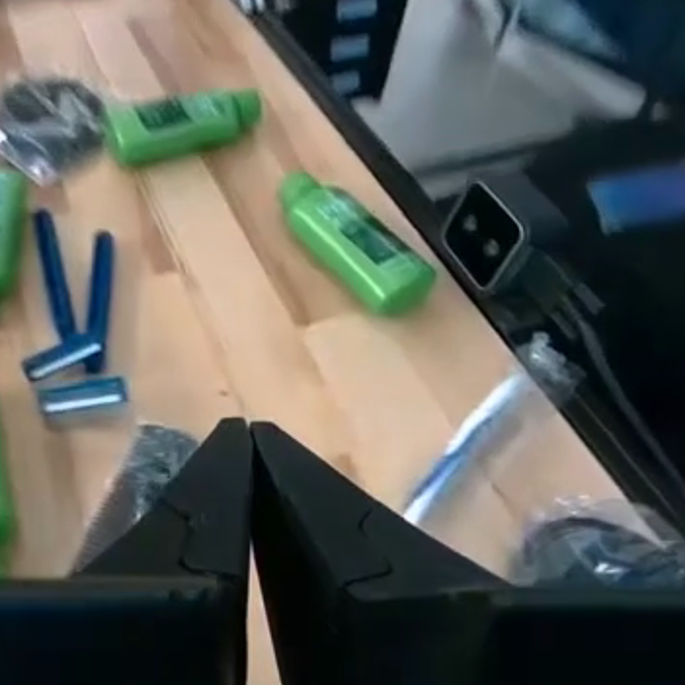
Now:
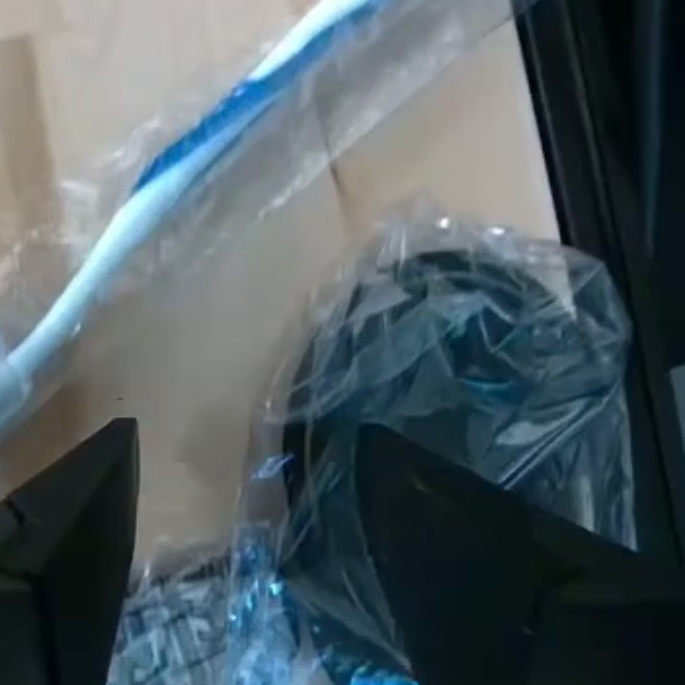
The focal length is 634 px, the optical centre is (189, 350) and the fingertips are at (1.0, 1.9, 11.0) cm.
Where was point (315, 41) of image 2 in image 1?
[472, 434]
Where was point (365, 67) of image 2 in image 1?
[495, 444]
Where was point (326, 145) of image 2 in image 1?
[487, 477]
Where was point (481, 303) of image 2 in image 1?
[596, 533]
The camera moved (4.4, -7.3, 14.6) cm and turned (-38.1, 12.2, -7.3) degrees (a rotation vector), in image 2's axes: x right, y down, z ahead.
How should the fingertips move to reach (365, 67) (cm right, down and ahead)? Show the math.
In image 1: (495, 444)
Lens distortion: too large to triangulate
Depth ≈ 12.2 cm
Right of the camera = (x - centre x) · depth / focal length = (365 - 189) · 12.2 / 634 = 3.4 cm
Down from the camera = (y - centre y) · depth / focal length = (67 - 350) · 12.2 / 634 = -5.4 cm
Offset = (right, down, depth) - fingertips = (3.4, -5.4, 12.2) - (1.0, 1.9, 11.0) = (2.4, -7.3, 1.2) cm
Between the fingers? no
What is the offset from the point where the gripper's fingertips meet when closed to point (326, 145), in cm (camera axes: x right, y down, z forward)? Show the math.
In image 1: (487, 477)
Lens distortion: too large to triangulate
Depth ≈ 12.2 cm
Right of the camera = (x - centre x) · depth / focal length = (326 - 189) · 12.2 / 634 = 2.6 cm
Down from the camera = (y - centre y) · depth / focal length = (145 - 350) · 12.2 / 634 = -3.9 cm
Offset = (right, down, depth) - fingertips = (2.6, -3.9, 12.2) - (1.0, 1.9, 11.0) = (1.6, -5.8, 1.2) cm
Between the fingers? no
